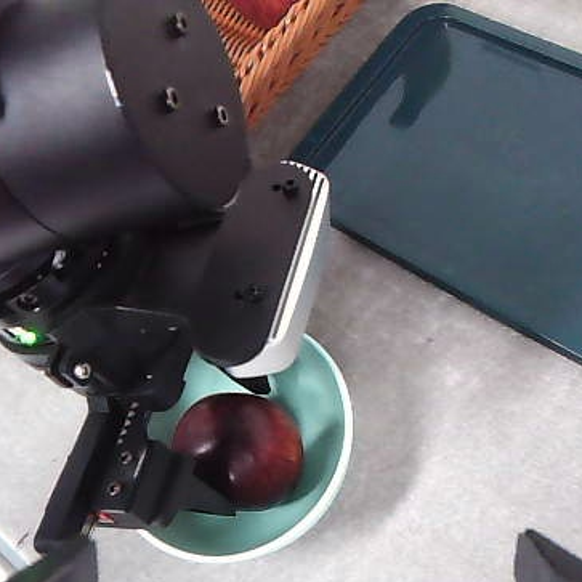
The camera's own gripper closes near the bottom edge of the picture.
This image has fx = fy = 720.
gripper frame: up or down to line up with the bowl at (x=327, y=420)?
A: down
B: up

A

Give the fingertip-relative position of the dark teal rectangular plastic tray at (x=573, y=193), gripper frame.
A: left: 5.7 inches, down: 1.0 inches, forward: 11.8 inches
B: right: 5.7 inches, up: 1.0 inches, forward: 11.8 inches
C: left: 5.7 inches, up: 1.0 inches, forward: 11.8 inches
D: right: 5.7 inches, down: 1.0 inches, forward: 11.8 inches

B

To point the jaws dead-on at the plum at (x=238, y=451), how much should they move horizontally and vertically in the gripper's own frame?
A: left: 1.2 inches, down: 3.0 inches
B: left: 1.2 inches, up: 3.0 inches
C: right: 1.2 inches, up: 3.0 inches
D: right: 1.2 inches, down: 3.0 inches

A

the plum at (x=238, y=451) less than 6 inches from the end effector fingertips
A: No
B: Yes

A

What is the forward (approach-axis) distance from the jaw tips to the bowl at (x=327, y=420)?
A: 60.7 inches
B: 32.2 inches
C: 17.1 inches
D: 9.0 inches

D

